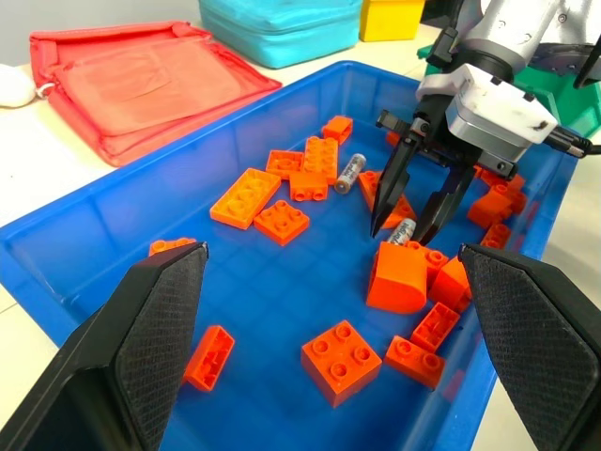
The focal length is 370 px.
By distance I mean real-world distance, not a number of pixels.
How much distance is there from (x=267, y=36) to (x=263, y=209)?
1.007ft

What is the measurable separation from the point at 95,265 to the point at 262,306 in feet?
0.363

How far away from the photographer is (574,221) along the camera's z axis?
30.9 cm

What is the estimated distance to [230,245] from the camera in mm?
267

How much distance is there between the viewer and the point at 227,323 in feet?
0.735

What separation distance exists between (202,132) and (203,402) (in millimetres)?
180

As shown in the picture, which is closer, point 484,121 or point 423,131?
point 484,121

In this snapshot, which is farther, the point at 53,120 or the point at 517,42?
the point at 53,120

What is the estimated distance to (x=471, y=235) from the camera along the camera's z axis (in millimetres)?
284

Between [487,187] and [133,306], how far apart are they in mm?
332

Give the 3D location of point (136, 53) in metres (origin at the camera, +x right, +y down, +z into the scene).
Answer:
(-0.195, -0.211, 0.442)

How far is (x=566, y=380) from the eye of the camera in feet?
0.202

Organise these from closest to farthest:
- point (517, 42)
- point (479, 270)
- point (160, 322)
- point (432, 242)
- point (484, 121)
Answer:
point (160, 322)
point (479, 270)
point (484, 121)
point (517, 42)
point (432, 242)

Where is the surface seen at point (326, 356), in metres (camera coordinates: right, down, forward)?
(0.014, 0.067, 0.192)

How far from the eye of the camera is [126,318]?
0.209ft

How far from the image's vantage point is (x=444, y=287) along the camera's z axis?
0.742 ft

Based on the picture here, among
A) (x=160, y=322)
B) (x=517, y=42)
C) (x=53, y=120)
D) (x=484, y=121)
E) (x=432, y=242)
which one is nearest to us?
(x=160, y=322)

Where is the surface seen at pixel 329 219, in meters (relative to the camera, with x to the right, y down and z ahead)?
(0.024, -0.007, 0.291)

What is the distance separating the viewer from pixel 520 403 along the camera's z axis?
75mm

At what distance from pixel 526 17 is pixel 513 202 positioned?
0.136 m

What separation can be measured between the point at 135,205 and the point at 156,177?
0.076ft

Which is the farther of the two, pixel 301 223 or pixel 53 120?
pixel 53 120

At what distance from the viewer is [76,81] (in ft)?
1.329
